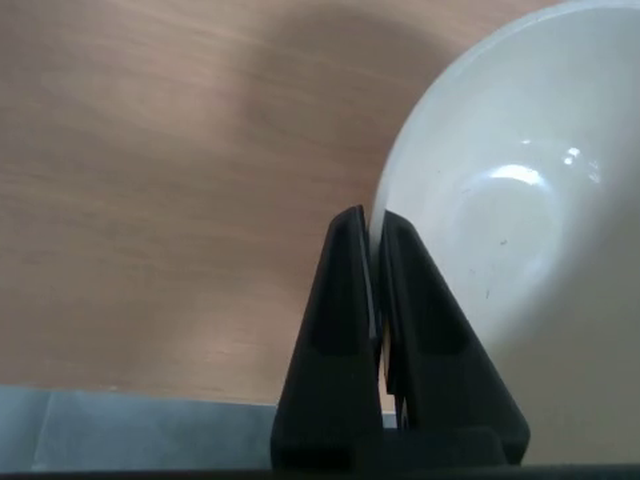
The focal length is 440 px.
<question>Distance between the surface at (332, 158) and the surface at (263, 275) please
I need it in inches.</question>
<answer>2.1 in</answer>
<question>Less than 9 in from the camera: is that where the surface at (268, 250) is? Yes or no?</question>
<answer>Yes</answer>
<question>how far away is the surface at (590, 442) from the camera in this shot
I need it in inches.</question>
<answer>5.5 in</answer>
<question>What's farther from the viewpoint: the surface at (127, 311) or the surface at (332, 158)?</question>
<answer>The surface at (332, 158)</answer>
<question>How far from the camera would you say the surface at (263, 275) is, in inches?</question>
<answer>5.8 in</answer>
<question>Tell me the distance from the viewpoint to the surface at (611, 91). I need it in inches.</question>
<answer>5.2 in</answer>
